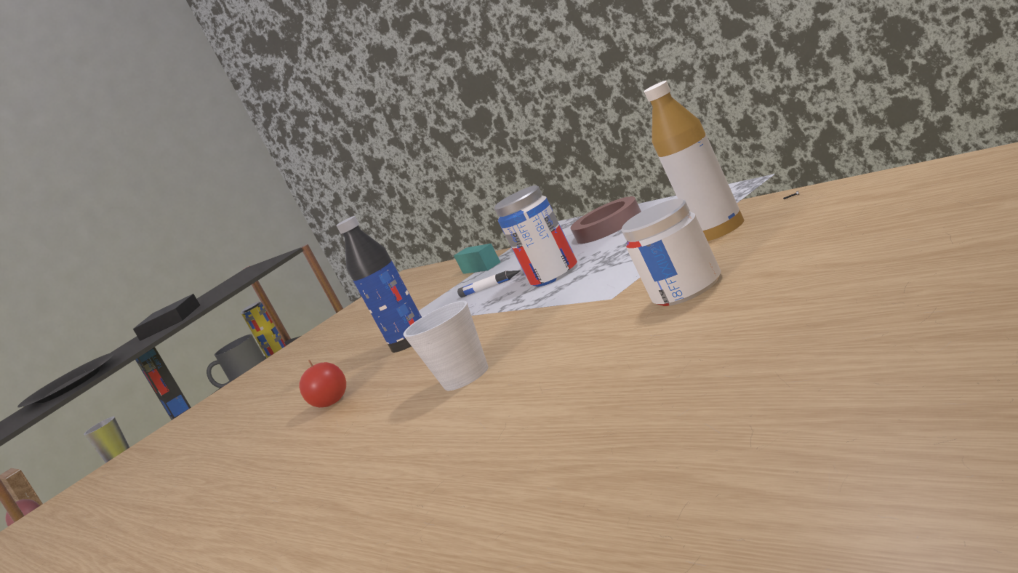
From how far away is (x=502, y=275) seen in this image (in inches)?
66.80

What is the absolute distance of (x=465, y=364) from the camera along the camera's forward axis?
4.268ft

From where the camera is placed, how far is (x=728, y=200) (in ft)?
4.52

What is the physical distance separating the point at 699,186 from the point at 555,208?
3.22m

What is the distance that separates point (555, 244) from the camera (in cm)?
155.1

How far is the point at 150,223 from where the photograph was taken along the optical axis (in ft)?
15.86

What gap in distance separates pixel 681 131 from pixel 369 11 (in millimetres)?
3515

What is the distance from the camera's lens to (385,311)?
1.59 meters

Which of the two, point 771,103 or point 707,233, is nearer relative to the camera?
point 707,233

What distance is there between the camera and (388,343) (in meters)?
1.62

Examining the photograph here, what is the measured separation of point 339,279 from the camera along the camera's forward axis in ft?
18.14

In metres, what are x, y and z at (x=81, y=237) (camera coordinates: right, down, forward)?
(-1.762, -0.202, 4.591)

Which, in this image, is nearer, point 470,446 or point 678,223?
point 470,446

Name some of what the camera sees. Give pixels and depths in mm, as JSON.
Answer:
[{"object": "block", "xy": [477, 259], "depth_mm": 1846}, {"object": "bottle", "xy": [691, 164], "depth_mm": 1359}]

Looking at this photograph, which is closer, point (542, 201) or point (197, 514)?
point (197, 514)

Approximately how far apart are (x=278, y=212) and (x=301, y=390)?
13.029 feet

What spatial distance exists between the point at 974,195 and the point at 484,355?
56.7 centimetres

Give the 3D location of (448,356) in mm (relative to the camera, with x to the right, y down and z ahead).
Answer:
(-70, 81, 1293)
